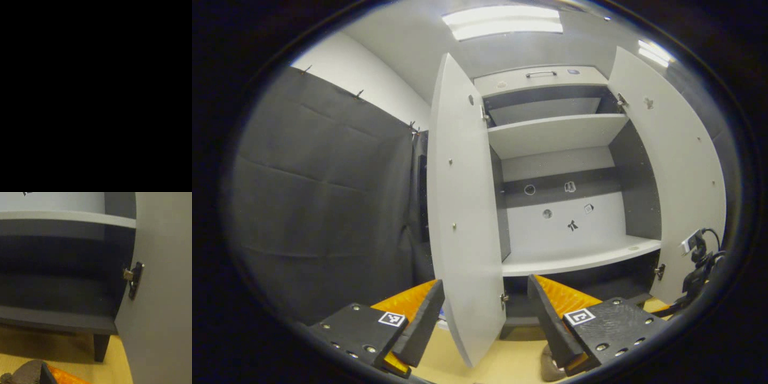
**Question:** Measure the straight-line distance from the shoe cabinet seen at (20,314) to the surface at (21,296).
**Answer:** 7.3 cm

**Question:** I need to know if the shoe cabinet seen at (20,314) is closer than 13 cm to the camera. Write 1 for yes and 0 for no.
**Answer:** 0

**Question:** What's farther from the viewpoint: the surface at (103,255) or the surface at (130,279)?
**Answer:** The surface at (103,255)

